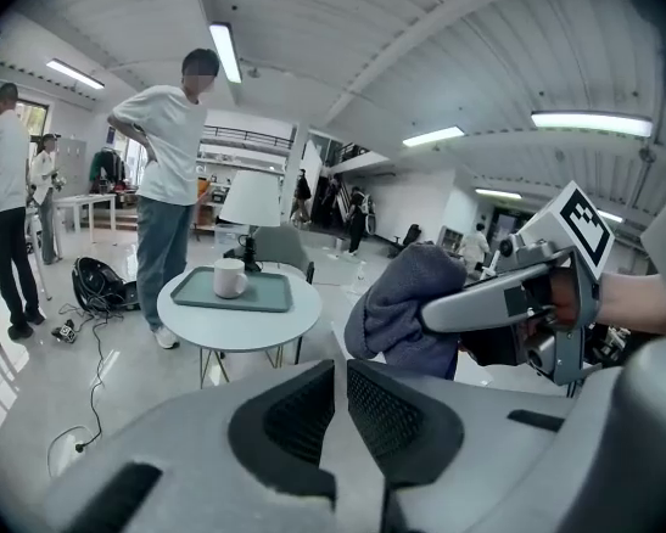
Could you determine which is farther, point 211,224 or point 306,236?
point 306,236

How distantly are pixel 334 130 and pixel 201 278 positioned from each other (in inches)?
163.31

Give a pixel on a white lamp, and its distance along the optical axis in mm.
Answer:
(251,198), 534 mm

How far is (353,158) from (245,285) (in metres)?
5.64

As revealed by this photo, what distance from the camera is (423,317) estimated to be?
12.4cm

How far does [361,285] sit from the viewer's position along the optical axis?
1291 millimetres

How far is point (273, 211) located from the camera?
1.952 feet

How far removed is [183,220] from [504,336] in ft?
4.21

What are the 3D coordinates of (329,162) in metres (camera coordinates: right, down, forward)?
(-0.121, -3.123, 5.108)

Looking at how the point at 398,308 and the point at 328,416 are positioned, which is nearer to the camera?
the point at 328,416

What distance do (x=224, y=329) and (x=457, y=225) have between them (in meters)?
5.46

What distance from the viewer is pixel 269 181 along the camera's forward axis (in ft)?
1.84

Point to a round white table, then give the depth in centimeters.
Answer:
[241,323], 40.5 centimeters

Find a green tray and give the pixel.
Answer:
(258,297)

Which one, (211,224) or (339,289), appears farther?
(211,224)

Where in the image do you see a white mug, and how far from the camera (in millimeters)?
(230, 281), 456 millimeters

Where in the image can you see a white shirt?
(168, 167)

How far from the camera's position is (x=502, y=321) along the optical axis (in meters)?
0.09

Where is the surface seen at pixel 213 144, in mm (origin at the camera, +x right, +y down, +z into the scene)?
(-2386, -2452, 2935)

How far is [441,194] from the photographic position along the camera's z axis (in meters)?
4.08

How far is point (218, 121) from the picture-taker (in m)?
2.92

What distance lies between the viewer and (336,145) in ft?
16.14
